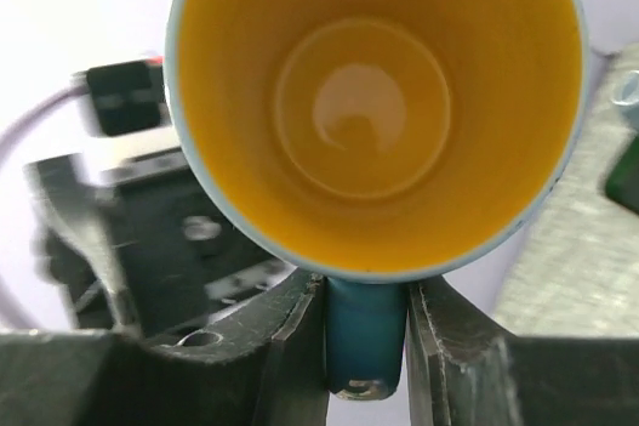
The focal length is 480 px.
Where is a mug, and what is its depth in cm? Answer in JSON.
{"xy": [374, 63], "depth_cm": 14.3}
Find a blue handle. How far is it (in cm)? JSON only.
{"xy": [366, 312], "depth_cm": 11.7}
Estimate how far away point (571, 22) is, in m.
0.094
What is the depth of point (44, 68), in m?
0.662
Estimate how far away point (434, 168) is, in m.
0.144
